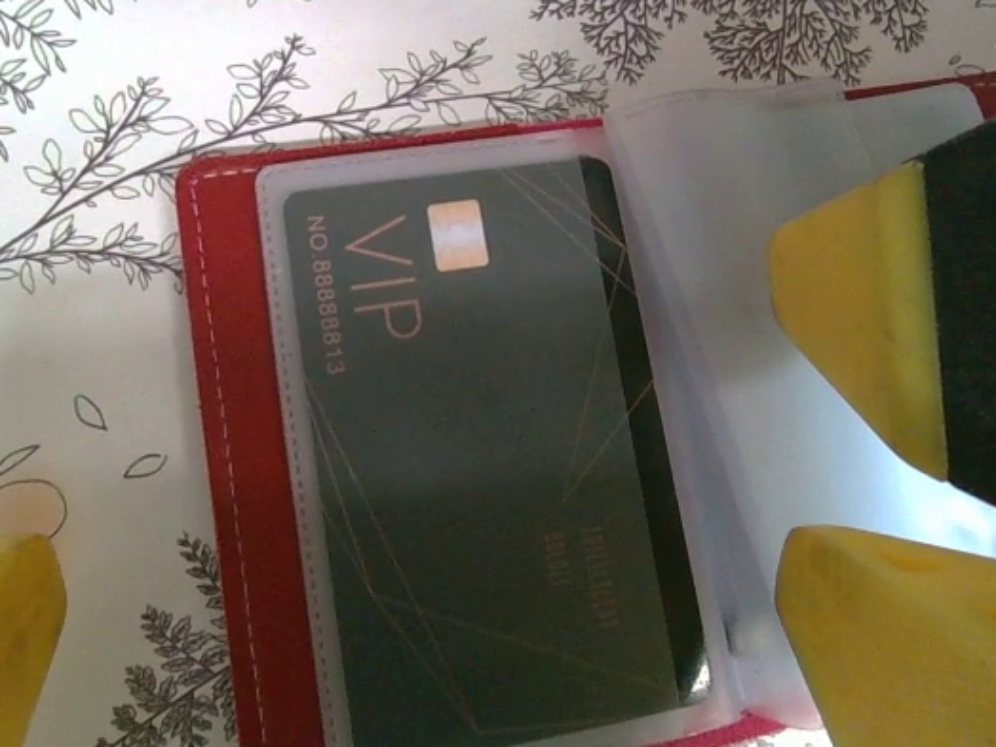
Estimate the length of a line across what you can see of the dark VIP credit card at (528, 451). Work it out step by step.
Actual size ≈ 5.4 cm
Edge pixels: (320, 479), (663, 434)
Size in the image = √((663 − 320)² + (479 − 434)²) = 346 px
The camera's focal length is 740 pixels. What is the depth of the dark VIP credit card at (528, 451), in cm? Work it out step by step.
Depth = focal length × actual size ÷ size in the image = 740 × 5.4 ÷ 346 = 11.5 cm
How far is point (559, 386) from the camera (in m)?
0.12
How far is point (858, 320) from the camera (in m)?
0.09
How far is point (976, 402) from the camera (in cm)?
7.5
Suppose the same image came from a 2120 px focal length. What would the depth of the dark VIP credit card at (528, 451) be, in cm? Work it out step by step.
Depth = focal length × actual size ÷ size in the image = 2120 × 5.4 ÷ 346 = 33.1 cm
